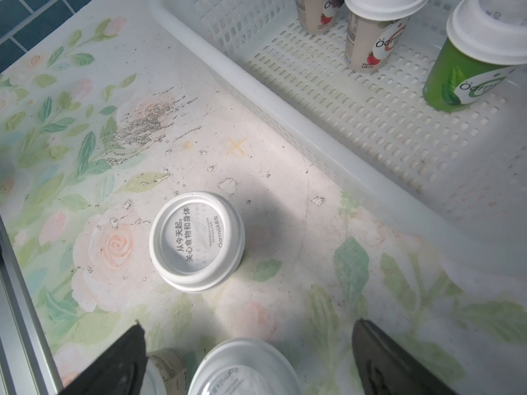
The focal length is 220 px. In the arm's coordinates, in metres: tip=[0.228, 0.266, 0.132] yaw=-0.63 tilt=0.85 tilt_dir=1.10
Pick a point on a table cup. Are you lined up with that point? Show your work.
Table cup: pixel (244, 371)
Where the gripper would land, going straight down: (268, 313)
Error right in the image ~ -0.009 m
Error up in the image ~ -0.025 m
Image right, in the arm's axes = (cos(yaw), sin(yaw)) = (cos(-0.63), sin(-0.63)) = (0.808, -0.589)
Image up, in the arm's axes = (-sin(yaw), cos(yaw)) = (0.589, 0.808)
Move = error right * image right + error up * image up = -0.009 * (0.808, -0.589) + (-0.025) * (0.589, 0.808) = (-0.022, -0.015) m
New position = tip + move = (0.228, 0.266) + (-0.022, -0.015) = (0.206, 0.251) m
Length of the move = sqrt((-0.022)**2 + (-0.015)**2) = 0.027 m
Lined up (within 0.02 m)? 0.027 >= 0.02, so no
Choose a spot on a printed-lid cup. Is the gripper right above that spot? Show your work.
Printed-lid cup: pixel (198, 241)
Where the gripper would land, going straight down: (268, 313)
Error right in the image ~ -0.045 m
Error up in the image ~ 0.049 m
Image right, in the arm's axes = (cos(yaw), sin(yaw)) = (cos(-0.63), sin(-0.63)) = (0.808, -0.589)
Image up, in the arm's axes = (-sin(yaw), cos(yaw)) = (0.589, 0.808)
Move = error right * image right + error up * image up = -0.045 * (0.808, -0.589) + 0.049 * (0.589, 0.808) = (-0.007, 0.066) m
New position = tip + move = (0.228, 0.266) + (-0.007, 0.066) = (0.221, 0.332) m
Length of the move = sqrt((-0.007)**2 + 0.066**2) = 0.066 m
Lined up (within 0.02 m)? 0.066 >= 0.02, so no
